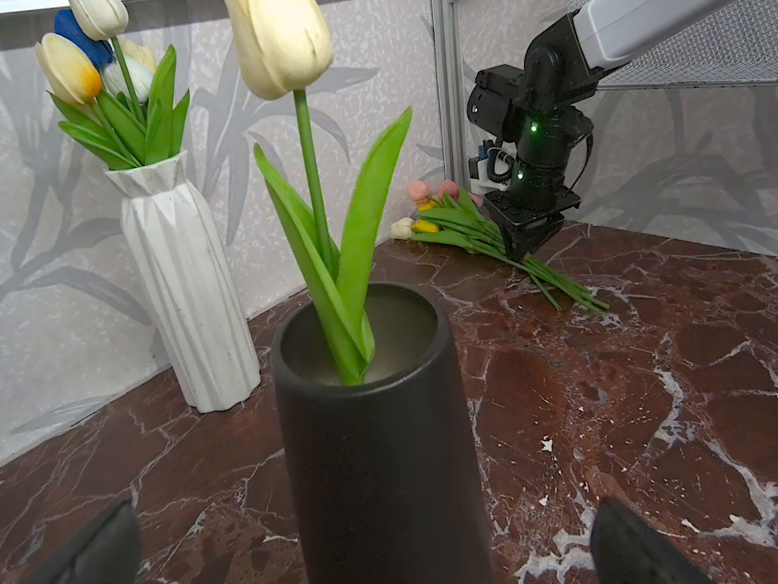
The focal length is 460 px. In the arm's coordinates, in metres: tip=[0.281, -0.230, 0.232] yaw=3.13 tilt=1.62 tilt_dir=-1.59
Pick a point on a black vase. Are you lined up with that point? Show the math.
Black vase: at (385, 494)
Going straight down, the gripper lands: below the image
Offset right in the image ~ 0.000 m
Offset up in the image ~ 0.049 m
Image right, in the arm's axes = (cos(yaw), sin(yaw)) = (cos(3.13), sin(3.13)) = (-1.000, 0.012)
Image up, in the arm's axes = (-sin(yaw), cos(yaw)) = (-0.012, -1.000)
Move = offset right * image right + offset up * image up = 0.000 * (-1.000, 0.012) + 0.049 * (-0.012, -1.000) = (-0.001, -0.049) m
Target = tip + move = (0.281, -0.230) + (-0.001, -0.049) = (0.280, -0.279) m
Length of the move = sqrt((-0.001)**2 + (-0.049)**2) = 0.049 m
Lined up (within 0.02 m)? 0.049 >= 0.02, so no
